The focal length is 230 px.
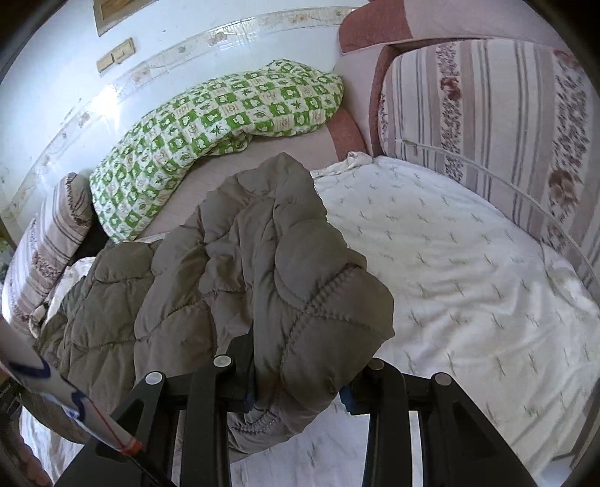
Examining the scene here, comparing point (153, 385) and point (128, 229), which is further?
point (128, 229)

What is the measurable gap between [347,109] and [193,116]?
1.436 feet

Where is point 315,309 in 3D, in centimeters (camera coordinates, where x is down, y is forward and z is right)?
(1.8, 8.1, 0.7)

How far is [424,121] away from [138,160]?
0.67 m

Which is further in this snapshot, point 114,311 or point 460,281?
point 460,281

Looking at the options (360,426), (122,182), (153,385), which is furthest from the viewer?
(122,182)

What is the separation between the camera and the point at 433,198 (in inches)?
14.57

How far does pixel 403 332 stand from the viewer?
218 mm

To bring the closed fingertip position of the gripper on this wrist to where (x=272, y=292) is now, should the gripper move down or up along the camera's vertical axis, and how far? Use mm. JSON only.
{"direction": "up", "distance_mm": 23}

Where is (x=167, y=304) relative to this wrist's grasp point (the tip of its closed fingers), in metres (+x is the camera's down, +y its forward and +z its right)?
(-0.002, 0.025, -0.099)

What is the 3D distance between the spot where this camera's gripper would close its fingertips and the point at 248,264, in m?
0.06

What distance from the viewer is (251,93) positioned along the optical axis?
419mm

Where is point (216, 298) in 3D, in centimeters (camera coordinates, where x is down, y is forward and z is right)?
(2.9, 15.5, -5.7)

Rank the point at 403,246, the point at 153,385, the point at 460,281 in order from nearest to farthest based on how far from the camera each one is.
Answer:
the point at 153,385
the point at 460,281
the point at 403,246

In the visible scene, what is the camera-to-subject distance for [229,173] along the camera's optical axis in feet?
1.72

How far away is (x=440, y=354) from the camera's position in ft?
0.60

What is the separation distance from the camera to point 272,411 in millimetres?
83

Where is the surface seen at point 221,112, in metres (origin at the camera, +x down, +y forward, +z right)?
(-0.314, 0.405, -0.162)

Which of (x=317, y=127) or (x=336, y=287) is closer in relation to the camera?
(x=336, y=287)

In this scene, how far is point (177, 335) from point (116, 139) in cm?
90.3

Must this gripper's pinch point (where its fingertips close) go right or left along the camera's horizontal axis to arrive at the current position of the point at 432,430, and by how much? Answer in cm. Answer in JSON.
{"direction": "right", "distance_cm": 4.1}

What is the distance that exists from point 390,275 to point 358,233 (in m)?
0.10

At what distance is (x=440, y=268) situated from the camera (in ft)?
0.86

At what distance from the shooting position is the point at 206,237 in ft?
0.65

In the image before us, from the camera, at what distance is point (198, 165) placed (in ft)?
1.66

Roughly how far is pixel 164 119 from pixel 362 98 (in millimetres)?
526
